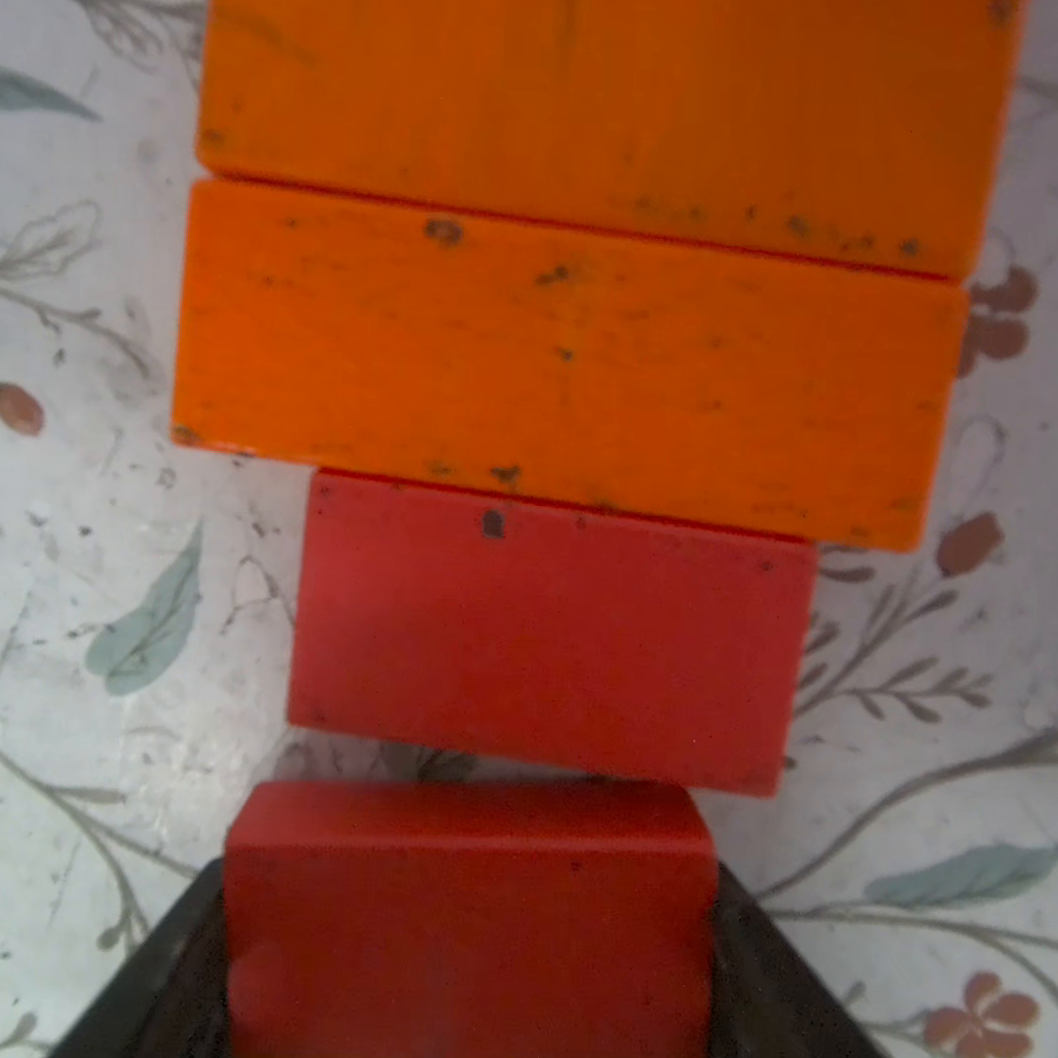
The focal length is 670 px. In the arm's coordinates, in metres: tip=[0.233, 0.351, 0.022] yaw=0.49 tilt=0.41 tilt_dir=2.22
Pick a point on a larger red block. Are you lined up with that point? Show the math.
Larger red block: pixel (546, 638)
Going straight down, the gripper lands at: (470, 902)
Gap right in the picture: about 0.010 m
Gap up in the picture: about 0.039 m
Picture right, in the arm's axes = (cos(yaw), sin(yaw)) = (cos(0.49), sin(0.49)) = (0.882, 0.471)
Picture up, in the arm's axes = (-sin(yaw), cos(yaw)) = (-0.471, 0.882)
Move = gap right * picture right + gap up * picture up = 0.010 * (0.882, 0.471) + 0.039 * (-0.471, 0.882) = (-0.010, 0.039) m
Goal = tip + move = (0.233, 0.351) + (-0.010, 0.039) = (0.223, 0.390) m
Distance to move = sqrt((-0.010)^2 + 0.039^2) = 0.040 m
Lined up (within 0.02 m)? 0.040 >= 0.02, so no
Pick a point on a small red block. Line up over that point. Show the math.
Small red block: pixel (466, 928)
Going straight down, the gripper lands at: (470, 902)
Gap right in the picture: about 0.001 m
Gap up in the picture: about 0.005 m (measured in the arm's xy plane; from this camera angle, the point appears below the landing spot)
Picture right, in the arm's axes = (cos(yaw), sin(yaw)) = (cos(0.49), sin(0.49)) = (0.882, 0.471)
Picture up, in the arm's axes = (-sin(yaw), cos(yaw)) = (-0.471, 0.882)
Move = gap right * picture right + gap up * picture up = 0.001 * (0.882, 0.471) + 0.005 * (-0.471, 0.882) = (-0.001, 0.005) m
Goal = tip + move = (0.233, 0.351) + (-0.001, 0.005) = (0.232, 0.356) m
Distance to move = sqrt((-0.001)^2 + 0.005^2) = 0.005 m
Lined up before the move (within 0.02 m)? 0.005 < 0.02, so yes
